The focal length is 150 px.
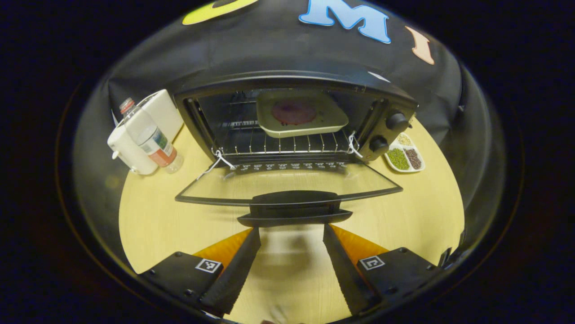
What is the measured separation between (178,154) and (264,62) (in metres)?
0.307

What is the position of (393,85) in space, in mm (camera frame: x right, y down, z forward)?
(174, -147, 150)

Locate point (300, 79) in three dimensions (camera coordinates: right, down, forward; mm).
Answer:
(15, -105, 130)

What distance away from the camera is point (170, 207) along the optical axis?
0.768 feet

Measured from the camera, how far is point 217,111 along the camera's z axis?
0.752 ft

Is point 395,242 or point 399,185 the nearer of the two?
point 395,242

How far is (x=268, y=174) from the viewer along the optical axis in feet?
0.937

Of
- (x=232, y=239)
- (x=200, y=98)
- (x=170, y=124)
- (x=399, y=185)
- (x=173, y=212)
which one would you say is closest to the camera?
(x=232, y=239)

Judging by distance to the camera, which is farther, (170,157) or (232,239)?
(170,157)

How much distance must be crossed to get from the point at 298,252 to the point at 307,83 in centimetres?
27.4

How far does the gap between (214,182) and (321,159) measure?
231 mm

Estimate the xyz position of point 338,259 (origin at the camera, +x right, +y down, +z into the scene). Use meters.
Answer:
(0.040, 0.083, 0.083)

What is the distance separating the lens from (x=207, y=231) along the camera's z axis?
0.703 feet

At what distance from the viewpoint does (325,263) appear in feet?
0.599

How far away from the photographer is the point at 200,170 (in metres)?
0.293

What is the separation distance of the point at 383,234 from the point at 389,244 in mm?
34

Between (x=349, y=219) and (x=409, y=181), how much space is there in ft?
0.714

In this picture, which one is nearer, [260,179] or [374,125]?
[374,125]

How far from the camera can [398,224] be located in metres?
0.212

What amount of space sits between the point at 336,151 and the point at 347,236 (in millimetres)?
197

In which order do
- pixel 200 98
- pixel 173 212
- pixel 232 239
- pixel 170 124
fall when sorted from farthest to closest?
pixel 170 124
pixel 173 212
pixel 200 98
pixel 232 239

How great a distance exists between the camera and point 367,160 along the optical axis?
27.8 cm

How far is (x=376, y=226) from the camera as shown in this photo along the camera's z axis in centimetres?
21.7
